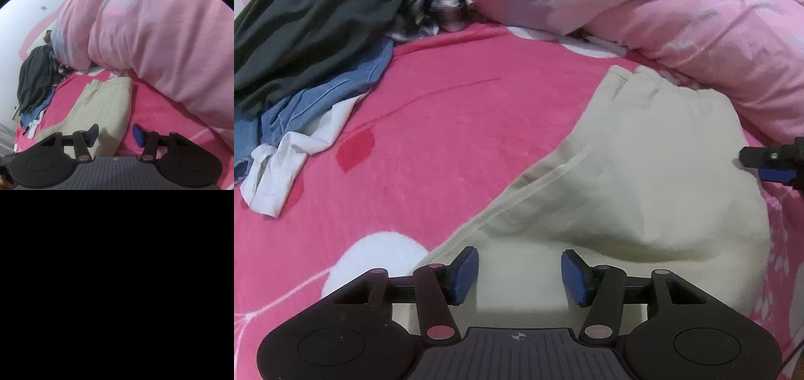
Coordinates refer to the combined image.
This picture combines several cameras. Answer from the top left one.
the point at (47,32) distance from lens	54.9 cm
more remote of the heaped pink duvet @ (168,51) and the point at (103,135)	the point at (103,135)
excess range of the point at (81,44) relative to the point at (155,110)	8.8 cm
